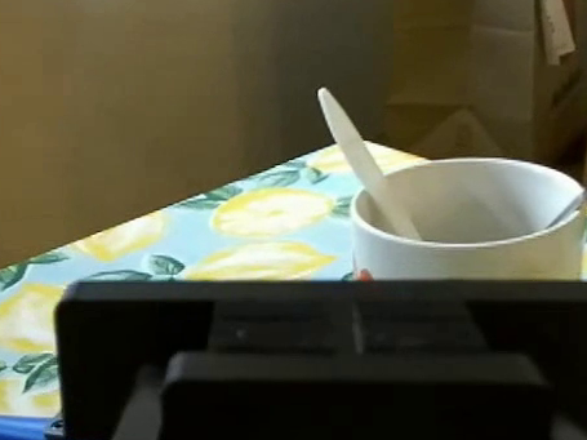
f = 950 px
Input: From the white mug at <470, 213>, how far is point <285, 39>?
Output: 1339 mm
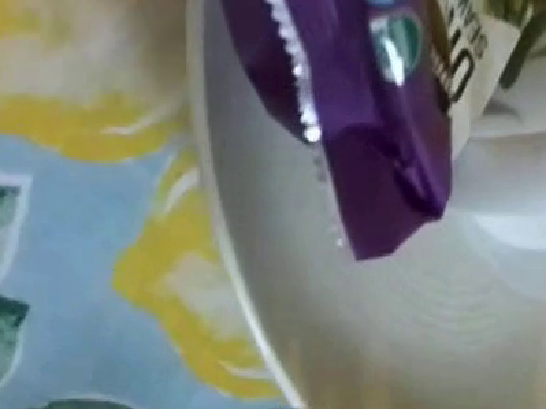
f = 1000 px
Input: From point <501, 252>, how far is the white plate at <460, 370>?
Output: 39 mm
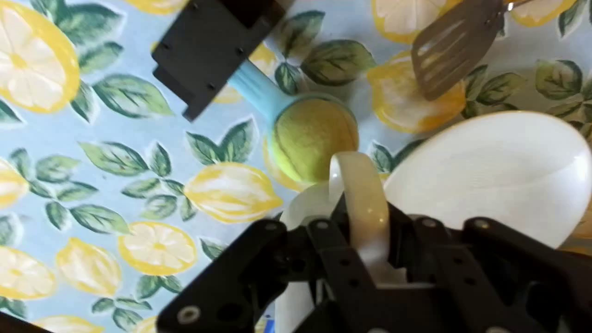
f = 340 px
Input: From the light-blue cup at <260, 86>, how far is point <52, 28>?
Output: 159 mm
